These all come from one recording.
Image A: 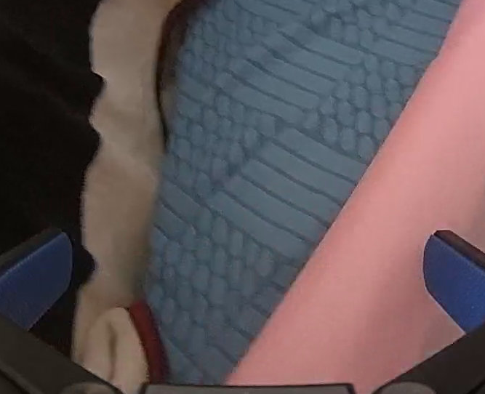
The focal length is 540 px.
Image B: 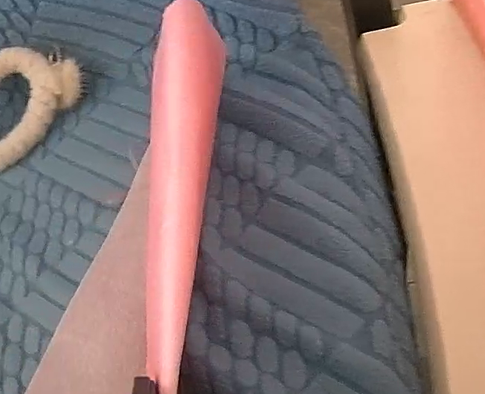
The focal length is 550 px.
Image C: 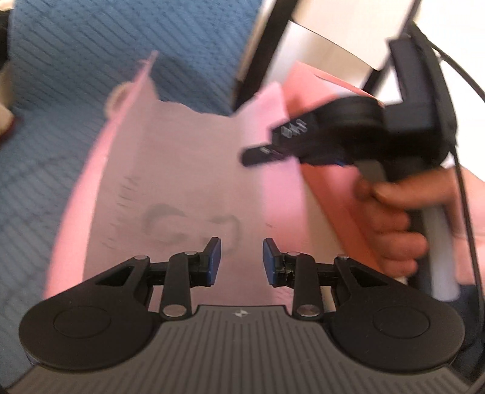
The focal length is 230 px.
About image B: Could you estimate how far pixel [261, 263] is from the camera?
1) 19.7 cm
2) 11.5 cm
1)

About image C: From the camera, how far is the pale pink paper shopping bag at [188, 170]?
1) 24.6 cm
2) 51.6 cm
1)

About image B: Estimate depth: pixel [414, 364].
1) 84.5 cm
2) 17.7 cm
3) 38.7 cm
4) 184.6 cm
2)

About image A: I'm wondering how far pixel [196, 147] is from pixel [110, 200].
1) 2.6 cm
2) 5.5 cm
2)

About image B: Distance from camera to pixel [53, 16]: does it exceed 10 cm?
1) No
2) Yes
2)

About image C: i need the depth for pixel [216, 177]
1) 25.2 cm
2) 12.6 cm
1)

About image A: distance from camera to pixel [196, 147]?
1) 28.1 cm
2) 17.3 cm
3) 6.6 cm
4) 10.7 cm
1)

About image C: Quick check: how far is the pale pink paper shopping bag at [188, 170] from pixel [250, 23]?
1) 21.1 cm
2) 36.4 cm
1)

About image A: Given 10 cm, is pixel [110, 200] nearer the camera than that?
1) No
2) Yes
1)

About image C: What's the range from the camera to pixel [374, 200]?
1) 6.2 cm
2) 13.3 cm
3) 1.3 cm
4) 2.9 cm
2)

